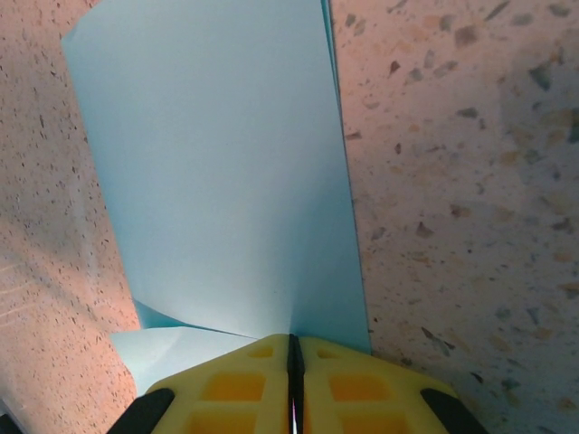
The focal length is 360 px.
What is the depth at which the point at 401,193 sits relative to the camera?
0.220ft

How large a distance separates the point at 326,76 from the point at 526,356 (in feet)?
0.207

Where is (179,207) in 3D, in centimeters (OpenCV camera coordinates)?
(-3.4, -0.4, 10.9)

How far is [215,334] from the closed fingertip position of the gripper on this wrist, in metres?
0.033

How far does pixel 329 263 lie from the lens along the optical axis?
81mm

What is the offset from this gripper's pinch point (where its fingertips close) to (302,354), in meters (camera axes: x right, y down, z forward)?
(0.001, -0.006, -0.016)

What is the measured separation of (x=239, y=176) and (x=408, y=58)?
0.048 m

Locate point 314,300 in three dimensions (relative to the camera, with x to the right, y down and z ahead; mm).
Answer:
(6, 19, 86)

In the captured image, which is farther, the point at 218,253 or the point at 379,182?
the point at 218,253

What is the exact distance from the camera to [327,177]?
7.6 centimetres

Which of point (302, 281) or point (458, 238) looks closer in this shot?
point (458, 238)

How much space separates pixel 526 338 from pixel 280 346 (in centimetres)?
4.8

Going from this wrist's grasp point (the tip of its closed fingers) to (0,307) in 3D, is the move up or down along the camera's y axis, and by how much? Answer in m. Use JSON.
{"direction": "down", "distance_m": 0.037}

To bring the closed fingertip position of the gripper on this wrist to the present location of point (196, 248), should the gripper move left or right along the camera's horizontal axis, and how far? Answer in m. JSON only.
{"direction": "left", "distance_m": 0.030}

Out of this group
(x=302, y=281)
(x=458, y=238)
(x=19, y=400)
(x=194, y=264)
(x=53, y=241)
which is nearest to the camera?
(x=458, y=238)

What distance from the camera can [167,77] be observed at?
0.098 meters

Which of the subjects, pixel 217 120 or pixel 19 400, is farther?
pixel 19 400

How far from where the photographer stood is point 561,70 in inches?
1.93

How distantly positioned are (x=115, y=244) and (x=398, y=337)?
0.115 meters

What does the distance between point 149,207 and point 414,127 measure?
3.56 inches

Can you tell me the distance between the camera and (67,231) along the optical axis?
16.6 cm

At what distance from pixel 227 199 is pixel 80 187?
87mm

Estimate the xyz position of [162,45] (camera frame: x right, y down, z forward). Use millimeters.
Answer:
(-35, -48, 96)

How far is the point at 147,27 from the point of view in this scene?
0.098m

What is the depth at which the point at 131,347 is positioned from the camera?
15.5 centimetres

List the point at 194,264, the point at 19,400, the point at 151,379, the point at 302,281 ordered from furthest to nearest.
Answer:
the point at 19,400, the point at 151,379, the point at 194,264, the point at 302,281

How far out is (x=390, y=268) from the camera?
7.2 centimetres
